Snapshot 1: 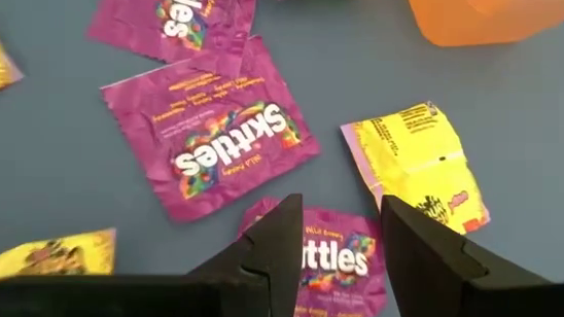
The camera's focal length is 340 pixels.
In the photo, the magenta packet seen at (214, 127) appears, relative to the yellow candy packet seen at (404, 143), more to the left.
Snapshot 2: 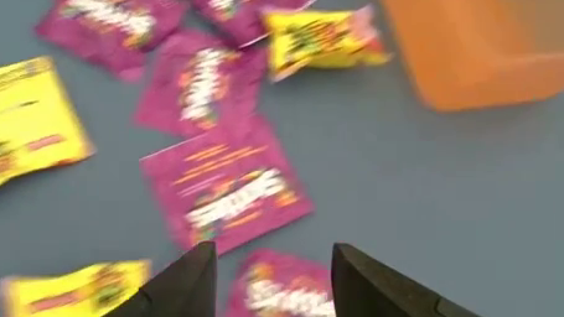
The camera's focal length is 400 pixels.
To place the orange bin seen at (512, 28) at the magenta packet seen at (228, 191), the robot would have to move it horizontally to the left in the image.
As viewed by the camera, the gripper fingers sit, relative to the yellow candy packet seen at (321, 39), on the left.
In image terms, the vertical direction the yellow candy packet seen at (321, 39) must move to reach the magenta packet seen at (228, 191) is down.
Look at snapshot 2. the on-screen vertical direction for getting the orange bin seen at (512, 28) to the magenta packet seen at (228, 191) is down
